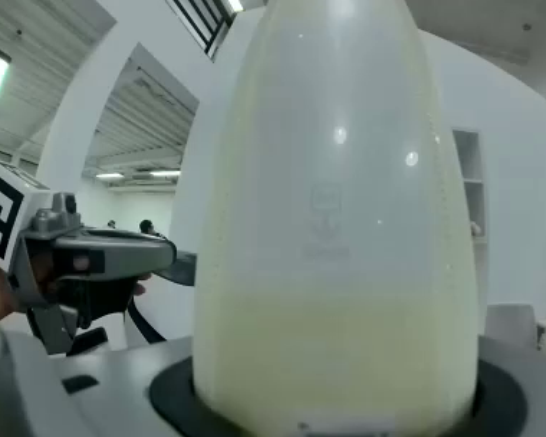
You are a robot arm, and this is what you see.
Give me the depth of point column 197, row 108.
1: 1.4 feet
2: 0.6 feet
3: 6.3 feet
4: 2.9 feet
3: 6.3 feet

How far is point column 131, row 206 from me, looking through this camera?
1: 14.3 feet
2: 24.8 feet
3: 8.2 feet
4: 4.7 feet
1: 14.3 feet

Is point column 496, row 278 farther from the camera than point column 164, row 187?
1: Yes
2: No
2: No

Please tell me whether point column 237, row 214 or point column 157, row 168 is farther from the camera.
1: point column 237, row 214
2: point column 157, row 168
2: point column 157, row 168

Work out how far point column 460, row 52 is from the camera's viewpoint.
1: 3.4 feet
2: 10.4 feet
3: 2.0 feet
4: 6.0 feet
1: 3.4 feet

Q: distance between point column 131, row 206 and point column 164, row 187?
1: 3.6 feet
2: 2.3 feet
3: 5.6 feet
1: 3.6 feet

